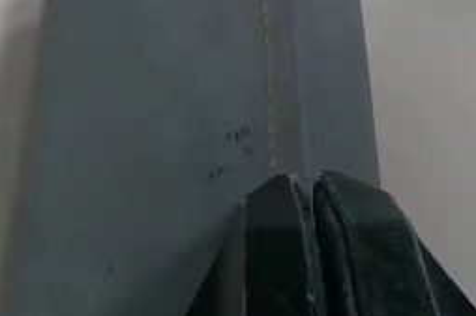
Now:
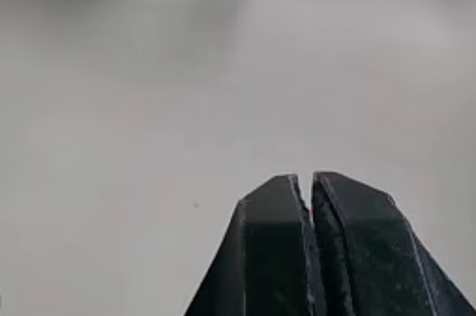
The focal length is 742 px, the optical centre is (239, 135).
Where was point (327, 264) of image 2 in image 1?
on the gripper
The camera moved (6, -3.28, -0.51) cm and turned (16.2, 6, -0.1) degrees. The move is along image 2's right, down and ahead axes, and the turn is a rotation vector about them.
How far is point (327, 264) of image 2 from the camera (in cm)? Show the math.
In image 1: it moves with the camera, so can't triangulate
Depth ≈ 7.4 cm
